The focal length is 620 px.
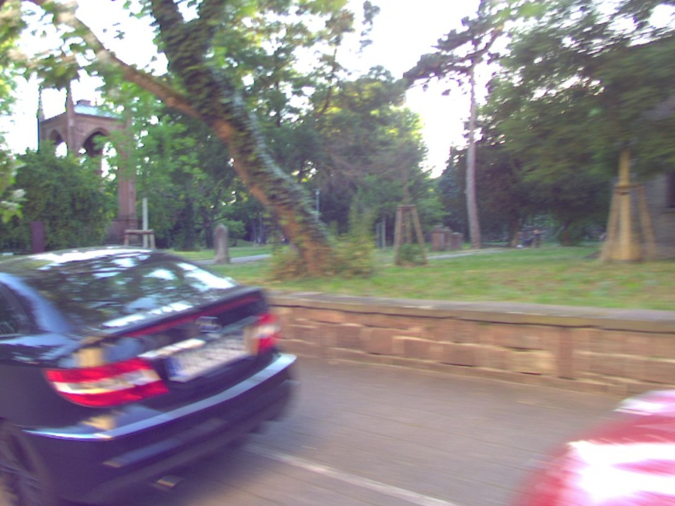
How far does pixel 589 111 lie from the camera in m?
14.3

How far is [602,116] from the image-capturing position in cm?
1483

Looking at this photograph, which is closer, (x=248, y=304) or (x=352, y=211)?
(x=248, y=304)

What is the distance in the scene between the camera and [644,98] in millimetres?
15634

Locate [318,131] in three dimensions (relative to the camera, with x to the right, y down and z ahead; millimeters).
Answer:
(-967, -5600, 29719)

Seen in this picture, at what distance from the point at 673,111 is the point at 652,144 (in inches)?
41.9

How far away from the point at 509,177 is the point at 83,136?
29578mm

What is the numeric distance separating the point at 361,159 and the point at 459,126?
1734 cm

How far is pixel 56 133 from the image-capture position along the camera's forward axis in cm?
3968

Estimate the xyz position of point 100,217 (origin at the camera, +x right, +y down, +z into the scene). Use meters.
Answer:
(-13.32, -1.95, 33.23)

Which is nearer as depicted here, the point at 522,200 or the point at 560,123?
the point at 560,123

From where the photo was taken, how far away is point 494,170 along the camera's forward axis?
149ft

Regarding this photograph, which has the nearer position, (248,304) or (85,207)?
(248,304)

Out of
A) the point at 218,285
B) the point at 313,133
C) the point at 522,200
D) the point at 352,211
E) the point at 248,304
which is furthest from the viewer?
the point at 522,200

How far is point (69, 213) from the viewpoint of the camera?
30.8 metres

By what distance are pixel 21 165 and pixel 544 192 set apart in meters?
35.8

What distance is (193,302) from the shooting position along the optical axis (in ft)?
11.5

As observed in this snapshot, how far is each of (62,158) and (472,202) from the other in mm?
27032

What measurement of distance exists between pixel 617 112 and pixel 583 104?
731 mm

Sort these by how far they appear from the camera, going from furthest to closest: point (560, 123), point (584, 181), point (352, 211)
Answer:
1. point (584, 181)
2. point (560, 123)
3. point (352, 211)

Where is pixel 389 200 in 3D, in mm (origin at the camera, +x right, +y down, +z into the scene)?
(3192, -3303, 41163)

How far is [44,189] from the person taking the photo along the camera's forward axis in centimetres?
2981

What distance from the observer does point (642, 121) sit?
14.9 m
